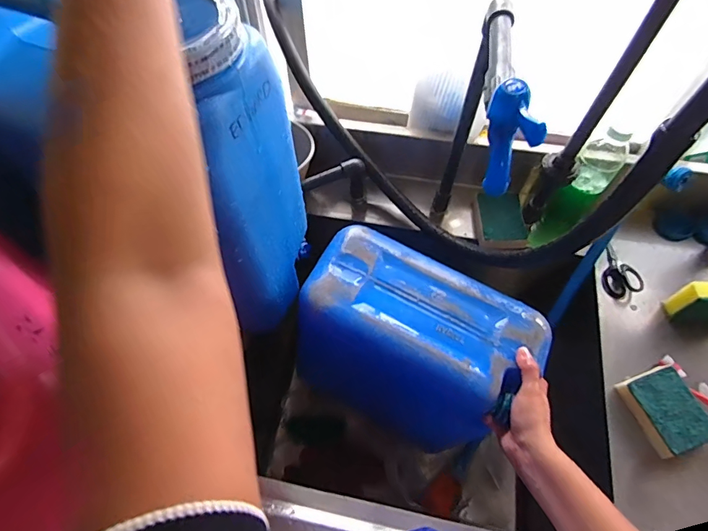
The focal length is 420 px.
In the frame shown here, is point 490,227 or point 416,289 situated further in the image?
point 490,227

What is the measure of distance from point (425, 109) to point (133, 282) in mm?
602

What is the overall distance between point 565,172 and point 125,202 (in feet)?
1.923

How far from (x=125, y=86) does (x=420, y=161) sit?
585 mm

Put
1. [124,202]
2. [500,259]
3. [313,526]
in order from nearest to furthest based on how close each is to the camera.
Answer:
[124,202]
[313,526]
[500,259]

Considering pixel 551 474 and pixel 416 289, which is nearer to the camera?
pixel 551 474

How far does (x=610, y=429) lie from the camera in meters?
0.568

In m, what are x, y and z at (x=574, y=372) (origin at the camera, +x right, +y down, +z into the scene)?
(0.367, 0.179, 0.707)

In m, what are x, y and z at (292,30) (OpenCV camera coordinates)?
(-0.105, -0.397, 0.702)

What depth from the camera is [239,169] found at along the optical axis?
1.192ft

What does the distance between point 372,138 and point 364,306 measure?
33.5 cm

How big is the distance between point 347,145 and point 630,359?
540mm

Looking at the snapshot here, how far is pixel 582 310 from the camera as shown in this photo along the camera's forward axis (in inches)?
27.08

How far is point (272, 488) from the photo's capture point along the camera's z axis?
523mm

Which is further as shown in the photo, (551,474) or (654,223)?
(654,223)

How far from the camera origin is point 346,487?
0.830 meters

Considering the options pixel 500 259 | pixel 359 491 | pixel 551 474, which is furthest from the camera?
pixel 359 491

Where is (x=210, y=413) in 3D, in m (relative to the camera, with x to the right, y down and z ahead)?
(-0.061, 0.063, 0.177)

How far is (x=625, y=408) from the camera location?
575 mm

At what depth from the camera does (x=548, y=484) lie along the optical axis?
1.462 ft

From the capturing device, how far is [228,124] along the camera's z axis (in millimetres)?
329

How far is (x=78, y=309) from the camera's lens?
18.2cm

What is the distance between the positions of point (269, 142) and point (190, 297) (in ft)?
0.758
